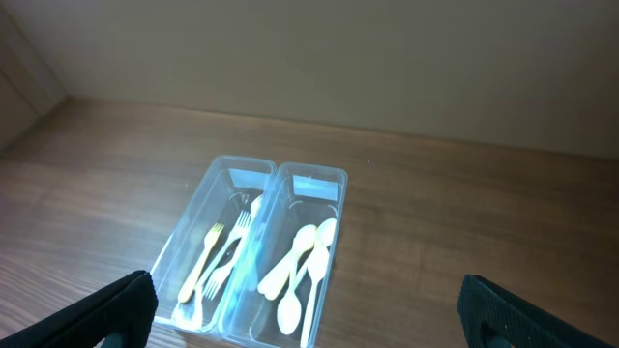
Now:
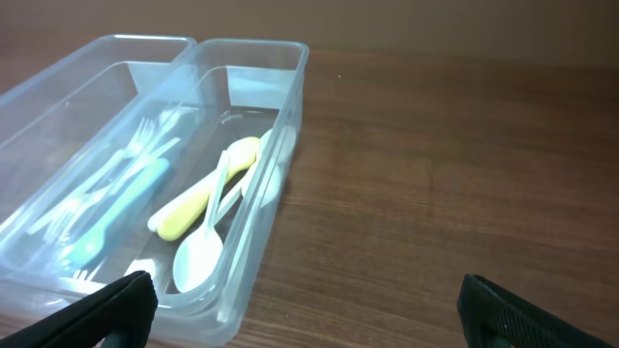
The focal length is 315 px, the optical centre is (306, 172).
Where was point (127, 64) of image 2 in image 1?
[228, 170]
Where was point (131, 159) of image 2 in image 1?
[239, 240]
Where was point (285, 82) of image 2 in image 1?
[330, 187]
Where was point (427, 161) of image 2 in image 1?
[421, 245]
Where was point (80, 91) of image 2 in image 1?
[206, 197]
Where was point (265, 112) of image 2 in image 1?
[316, 200]
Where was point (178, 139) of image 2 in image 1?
[265, 224]
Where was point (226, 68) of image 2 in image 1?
[293, 176]
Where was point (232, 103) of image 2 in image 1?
[295, 193]
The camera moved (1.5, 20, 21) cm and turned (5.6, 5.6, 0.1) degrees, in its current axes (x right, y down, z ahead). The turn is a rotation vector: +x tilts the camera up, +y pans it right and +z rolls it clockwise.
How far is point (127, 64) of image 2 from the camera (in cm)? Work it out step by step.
Same point in image 1: (228, 170)
Lens distortion: small
Corrected for the turn = (228, 170) rotated by (-5.6, -5.6, -0.1) degrees = (194, 201)
Parallax in y = 201 - 64 = 137 px
Pixels from centre = 201 - 172 = 29 px
Depth = (focal length × move down - pixels from centre × move ahead) / parallax = (315 × 20 - 29 × 21) / 137 = (6300 - 609) / 137 = 5691 / 137 = 41.5 cm
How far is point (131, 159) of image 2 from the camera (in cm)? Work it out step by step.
Same point in image 1: (239, 240)
Lens distortion: small
Corrected for the turn = (239, 240) rotated by (-5.6, -5.6, -0.1) degrees = (204, 275)
Parallax in y = 275 - 159 = 116 px
Pixels from centre = 275 - 172 = 103 px
Depth = (focal length × move down - pixels from centre × move ahead) / parallax = (315 × 20 - 103 × 21) / 116 = (6300 - 2163) / 116 = 4137 / 116 = 35.7 cm
